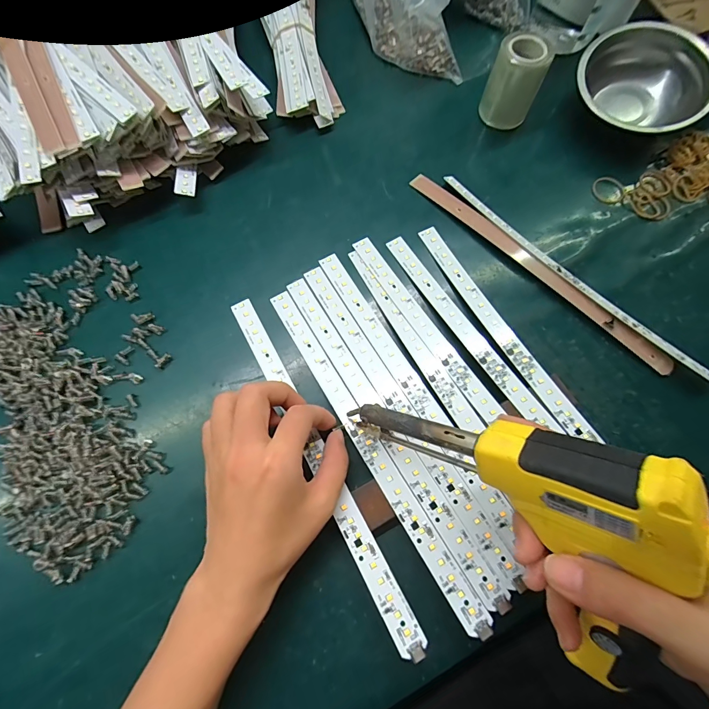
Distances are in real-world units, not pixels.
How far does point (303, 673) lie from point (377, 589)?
78mm

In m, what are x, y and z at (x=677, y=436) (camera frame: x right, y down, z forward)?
(0.255, 0.064, 0.285)

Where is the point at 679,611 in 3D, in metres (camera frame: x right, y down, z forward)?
(0.121, 0.096, 0.135)

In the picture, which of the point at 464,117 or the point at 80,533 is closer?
the point at 80,533

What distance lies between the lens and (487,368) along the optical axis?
291mm

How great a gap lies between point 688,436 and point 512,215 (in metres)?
0.24

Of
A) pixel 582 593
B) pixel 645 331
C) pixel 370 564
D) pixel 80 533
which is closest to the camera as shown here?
pixel 582 593

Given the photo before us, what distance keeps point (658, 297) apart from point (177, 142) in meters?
0.47

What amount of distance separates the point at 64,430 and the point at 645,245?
535 millimetres

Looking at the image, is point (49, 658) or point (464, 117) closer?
point (49, 658)

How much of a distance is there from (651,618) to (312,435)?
0.668 feet

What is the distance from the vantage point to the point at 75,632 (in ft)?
0.80

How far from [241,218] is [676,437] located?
1.373 ft

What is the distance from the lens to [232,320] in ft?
1.04

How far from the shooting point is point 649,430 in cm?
28.7

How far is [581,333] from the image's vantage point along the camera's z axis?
316mm

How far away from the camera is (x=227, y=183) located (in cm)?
36.1

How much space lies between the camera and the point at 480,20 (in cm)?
45.5

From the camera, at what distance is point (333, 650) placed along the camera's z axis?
9.43 inches

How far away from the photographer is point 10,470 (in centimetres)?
27.0

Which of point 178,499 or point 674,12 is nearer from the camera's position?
point 178,499

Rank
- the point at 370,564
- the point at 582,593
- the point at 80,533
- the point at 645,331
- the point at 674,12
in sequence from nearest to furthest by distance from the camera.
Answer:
the point at 582,593
the point at 370,564
the point at 80,533
the point at 645,331
the point at 674,12

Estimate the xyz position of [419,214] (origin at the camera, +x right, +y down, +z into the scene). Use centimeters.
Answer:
(6.4, -13.9, 35.7)
